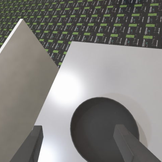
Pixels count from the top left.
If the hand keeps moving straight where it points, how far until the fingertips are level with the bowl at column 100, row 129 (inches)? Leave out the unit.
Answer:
7.7
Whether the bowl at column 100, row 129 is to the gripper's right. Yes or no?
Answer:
Yes
